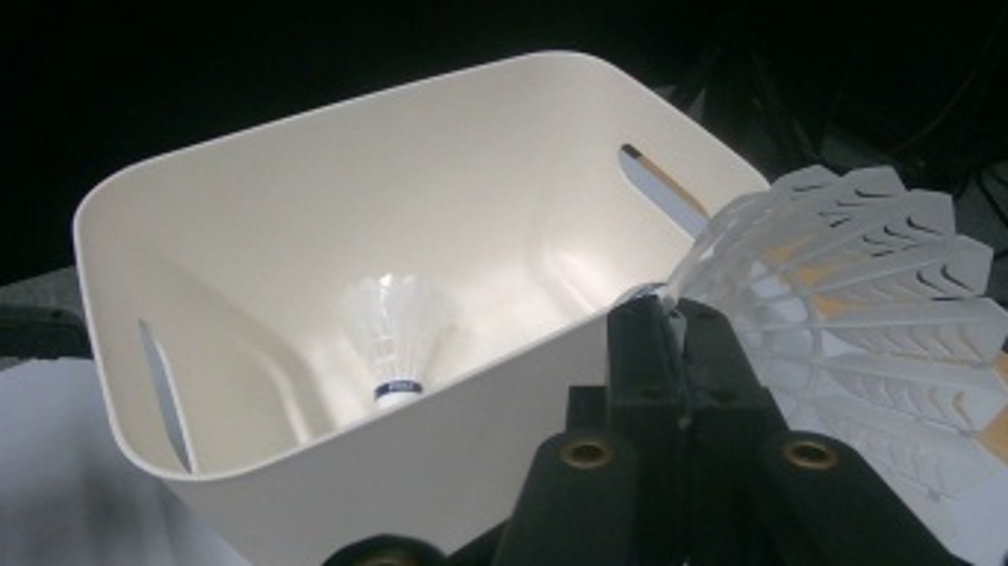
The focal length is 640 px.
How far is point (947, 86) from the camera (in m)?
1.296
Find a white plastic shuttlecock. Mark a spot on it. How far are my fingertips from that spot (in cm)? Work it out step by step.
Where the fingertips would meet: pixel (647, 354), depth ≈ 11.2 cm
White plastic shuttlecock: pixel (844, 278), depth ≈ 16.0 cm
Forward = object depth - fingertip depth = 16.0 - 11.2 = 4.8 cm
Right of the fingertips ≈ 5.3 cm
Down from the fingertips ≈ -1.6 cm
Total distance = sqrt(forward^2 + right^2 + down^2) = sqrt(4.8^2 + 5.3^2 + (-1.6)^2) = 7.3 cm
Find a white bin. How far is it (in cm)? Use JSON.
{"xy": [449, 178], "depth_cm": 37.6}
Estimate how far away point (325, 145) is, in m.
0.322
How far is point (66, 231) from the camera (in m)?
1.145
